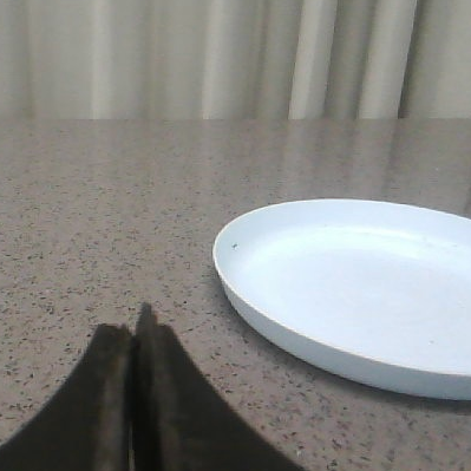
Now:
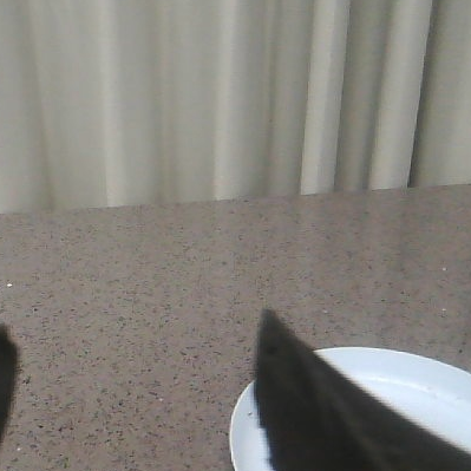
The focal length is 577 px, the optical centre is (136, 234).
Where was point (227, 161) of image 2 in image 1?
[216, 79]
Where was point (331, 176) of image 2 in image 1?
[321, 103]
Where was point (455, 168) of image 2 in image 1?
[445, 103]
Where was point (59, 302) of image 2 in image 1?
[35, 178]
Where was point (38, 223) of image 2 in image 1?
[17, 129]
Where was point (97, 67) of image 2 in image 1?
out of view
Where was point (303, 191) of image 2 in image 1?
[292, 116]
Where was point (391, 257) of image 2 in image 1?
[382, 159]
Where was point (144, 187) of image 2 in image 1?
[130, 103]
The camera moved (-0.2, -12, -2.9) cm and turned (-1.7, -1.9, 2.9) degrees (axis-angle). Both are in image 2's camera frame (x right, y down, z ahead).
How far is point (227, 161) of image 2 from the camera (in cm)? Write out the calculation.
In image 1: (216, 79)
Lens distortion: small
Without the rotation = (216, 79) rotated by (1.7, 1.9, -2.9) degrees = (228, 55)
Parallax in y = 55 − 161 = -106 px
Pixels from centre = 55 − 234 = -179 px
Depth = (focal length × move down − pixels from centre × move ahead) ÷ parallax = (577 × (-12) − (-179) × (-2.9)) ÷ (-106) = (-6924 − 519.1) ÷ (-106) = -7443.1 ÷ (-106) = 70.2 cm
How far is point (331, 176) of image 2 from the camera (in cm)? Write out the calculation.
In image 1: (321, 103)
Lens distortion: small
Without the rotation = (321, 103) rotated by (1.7, 1.9, -2.9) degrees = (336, 73)
Parallax in y = 73 − 176 = -103 px
Pixels from centre = 73 − 234 = -161 px
Depth = (focal length × move down − pixels from centre × move ahead) ÷ parallax = (577 × (-12) − (-161) × (-2.9)) ÷ (-103) = (-6924 − 466.9) ÷ (-103) = -7390.9 ÷ (-103) = 71.8 cm
